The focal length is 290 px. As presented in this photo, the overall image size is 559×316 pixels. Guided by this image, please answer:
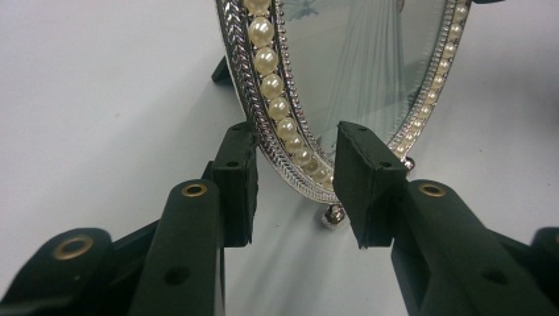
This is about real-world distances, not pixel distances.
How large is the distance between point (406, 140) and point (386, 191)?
9.1cm

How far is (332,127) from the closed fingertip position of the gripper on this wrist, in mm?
20

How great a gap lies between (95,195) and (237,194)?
0.104 metres

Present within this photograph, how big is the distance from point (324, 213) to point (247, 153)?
7.6 cm

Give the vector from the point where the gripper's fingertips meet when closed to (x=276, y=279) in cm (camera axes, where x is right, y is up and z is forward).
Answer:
(-0.6, -6.0, 2.2)

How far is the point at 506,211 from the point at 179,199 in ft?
0.593

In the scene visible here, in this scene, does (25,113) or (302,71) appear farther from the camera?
(25,113)

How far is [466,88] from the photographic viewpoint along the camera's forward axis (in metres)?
0.222

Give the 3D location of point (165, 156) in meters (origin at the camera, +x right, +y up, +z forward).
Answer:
(-0.064, 0.001, 0.160)

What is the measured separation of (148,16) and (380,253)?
0.809 feet

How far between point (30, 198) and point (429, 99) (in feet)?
0.684

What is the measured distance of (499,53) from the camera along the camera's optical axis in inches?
10.11

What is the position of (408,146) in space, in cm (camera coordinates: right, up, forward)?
(7.2, 0.6, 16.0)

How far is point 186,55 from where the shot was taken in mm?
211

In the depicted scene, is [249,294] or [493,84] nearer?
[249,294]

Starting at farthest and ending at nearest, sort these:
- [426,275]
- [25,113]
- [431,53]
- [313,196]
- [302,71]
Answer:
[25,113]
[431,53]
[313,196]
[302,71]
[426,275]

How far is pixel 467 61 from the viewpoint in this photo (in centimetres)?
24.5

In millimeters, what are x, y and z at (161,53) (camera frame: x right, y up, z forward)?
(-87, 77, 210)

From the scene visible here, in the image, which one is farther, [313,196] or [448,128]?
[448,128]

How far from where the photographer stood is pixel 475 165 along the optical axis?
0.179 meters

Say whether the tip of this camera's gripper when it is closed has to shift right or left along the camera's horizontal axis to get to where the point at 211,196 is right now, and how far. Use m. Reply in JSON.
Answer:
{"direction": "left", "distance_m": 0.022}

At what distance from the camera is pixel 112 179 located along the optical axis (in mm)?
149

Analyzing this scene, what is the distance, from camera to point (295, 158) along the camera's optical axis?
103 millimetres

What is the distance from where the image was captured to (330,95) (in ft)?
0.359

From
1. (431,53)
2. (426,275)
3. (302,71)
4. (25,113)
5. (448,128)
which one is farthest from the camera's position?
(448,128)

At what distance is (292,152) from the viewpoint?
100 millimetres

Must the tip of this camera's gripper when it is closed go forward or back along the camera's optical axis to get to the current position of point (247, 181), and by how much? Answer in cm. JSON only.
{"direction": "back", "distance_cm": 2.8}
